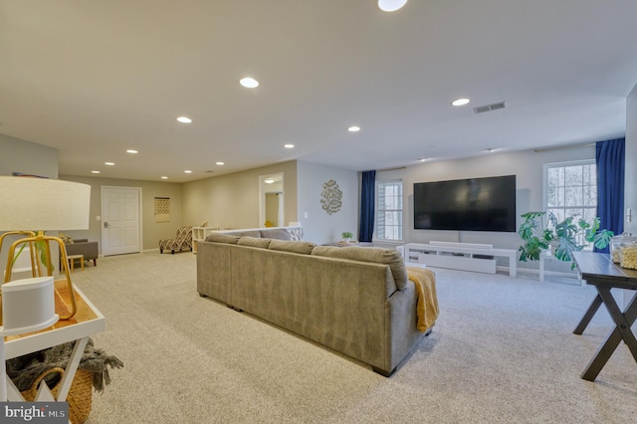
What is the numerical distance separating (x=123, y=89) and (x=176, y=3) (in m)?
1.36

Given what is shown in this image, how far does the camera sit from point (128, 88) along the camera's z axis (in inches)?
93.0

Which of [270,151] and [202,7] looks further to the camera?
[270,151]

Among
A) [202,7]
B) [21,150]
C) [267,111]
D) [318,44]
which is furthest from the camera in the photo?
[21,150]

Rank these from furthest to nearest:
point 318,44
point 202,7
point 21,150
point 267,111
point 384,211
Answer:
point 384,211
point 21,150
point 267,111
point 318,44
point 202,7

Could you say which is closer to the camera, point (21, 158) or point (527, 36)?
point (527, 36)

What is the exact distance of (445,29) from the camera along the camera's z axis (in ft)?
5.38

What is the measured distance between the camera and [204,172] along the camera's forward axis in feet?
23.8

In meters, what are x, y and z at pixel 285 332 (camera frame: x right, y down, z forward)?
(-0.33, 1.18, 2.63)

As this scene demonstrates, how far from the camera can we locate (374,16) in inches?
60.1

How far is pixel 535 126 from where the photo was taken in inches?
143

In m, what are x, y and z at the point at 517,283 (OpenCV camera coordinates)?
(3.21, 1.15, 4.35)

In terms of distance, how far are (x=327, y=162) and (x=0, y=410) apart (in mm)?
5684

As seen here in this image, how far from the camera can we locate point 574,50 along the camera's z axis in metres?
1.86

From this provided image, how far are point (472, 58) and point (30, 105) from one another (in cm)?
407

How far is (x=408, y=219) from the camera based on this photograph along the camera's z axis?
6609 mm

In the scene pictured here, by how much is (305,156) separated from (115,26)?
155 inches

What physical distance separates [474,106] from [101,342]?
14.2 ft

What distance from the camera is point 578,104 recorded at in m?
2.83

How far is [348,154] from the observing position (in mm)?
5289

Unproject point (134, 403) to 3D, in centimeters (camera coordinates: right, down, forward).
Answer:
(-115, 120, 169)

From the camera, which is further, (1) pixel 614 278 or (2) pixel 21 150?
(2) pixel 21 150

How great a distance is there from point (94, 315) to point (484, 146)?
217 inches
